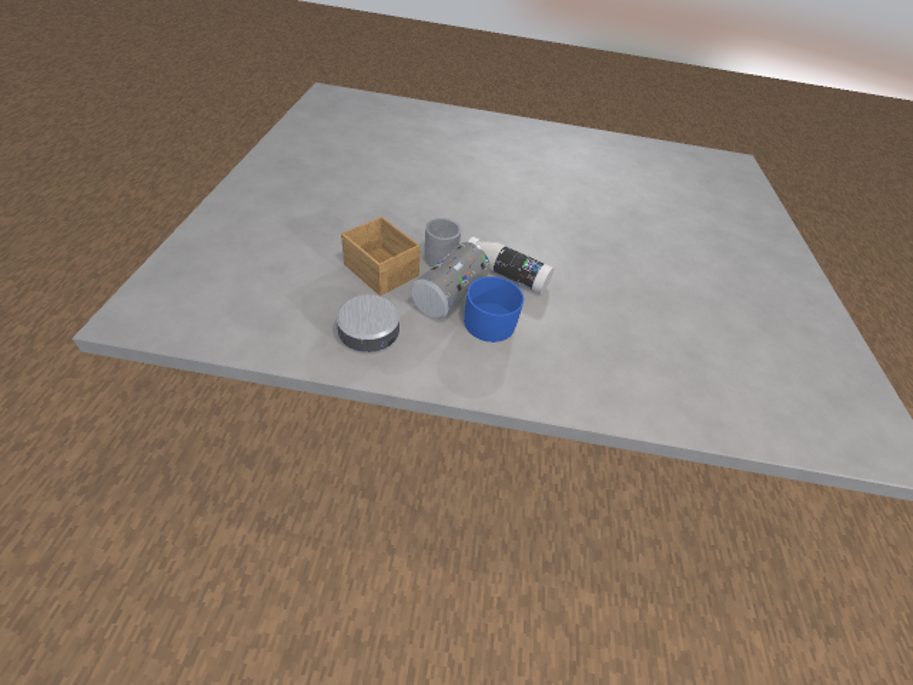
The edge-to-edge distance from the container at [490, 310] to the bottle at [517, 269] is 5.4cm.
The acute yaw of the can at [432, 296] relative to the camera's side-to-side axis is 56°.
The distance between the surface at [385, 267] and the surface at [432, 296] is 8.6cm.
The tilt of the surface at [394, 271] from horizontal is 90°.
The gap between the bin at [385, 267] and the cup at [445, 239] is 2.8cm.
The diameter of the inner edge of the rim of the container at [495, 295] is 7.5cm.
